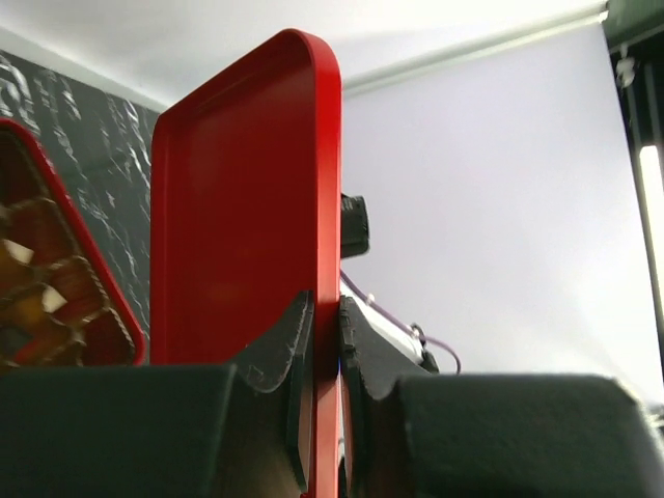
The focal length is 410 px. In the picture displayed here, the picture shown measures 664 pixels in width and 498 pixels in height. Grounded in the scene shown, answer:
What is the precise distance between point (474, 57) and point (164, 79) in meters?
0.698

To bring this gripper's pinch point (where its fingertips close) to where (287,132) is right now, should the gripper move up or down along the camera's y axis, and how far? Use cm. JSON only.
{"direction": "up", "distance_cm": 7.0}

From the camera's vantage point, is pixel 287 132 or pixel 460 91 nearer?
pixel 287 132

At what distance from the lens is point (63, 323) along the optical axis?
255mm

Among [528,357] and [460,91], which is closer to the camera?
[460,91]

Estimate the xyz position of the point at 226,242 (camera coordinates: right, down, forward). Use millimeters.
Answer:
(-52, -5, 199)

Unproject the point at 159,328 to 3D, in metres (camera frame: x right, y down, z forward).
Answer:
(-0.104, 0.045, 0.240)

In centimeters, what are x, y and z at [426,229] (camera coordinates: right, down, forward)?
(22.9, -5.6, 99.3)

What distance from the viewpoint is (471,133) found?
0.956 m

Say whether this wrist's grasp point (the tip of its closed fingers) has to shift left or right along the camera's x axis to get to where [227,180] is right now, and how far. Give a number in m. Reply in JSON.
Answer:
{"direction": "left", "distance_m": 0.051}

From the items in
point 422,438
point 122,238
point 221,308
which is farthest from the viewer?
point 122,238

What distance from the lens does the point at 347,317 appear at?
11.7cm

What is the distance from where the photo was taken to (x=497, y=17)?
79.6cm

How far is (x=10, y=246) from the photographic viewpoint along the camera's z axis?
25.8cm

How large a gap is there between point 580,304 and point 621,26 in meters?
2.169

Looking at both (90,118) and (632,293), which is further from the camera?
(632,293)

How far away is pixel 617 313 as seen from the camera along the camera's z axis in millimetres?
1010

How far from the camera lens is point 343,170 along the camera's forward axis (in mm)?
974

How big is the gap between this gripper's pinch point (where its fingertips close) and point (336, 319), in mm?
16

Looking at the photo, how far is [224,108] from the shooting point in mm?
202

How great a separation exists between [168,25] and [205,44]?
8.0 cm

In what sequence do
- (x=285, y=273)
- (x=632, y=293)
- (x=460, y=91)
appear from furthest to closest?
1. (x=632, y=293)
2. (x=460, y=91)
3. (x=285, y=273)

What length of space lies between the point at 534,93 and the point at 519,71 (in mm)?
65

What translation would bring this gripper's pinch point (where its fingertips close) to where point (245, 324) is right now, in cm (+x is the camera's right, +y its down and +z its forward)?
(-3.8, 1.3, 3.5)

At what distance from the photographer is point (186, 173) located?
232 mm

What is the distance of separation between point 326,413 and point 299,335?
0.130ft

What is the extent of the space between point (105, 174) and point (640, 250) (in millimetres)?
1152
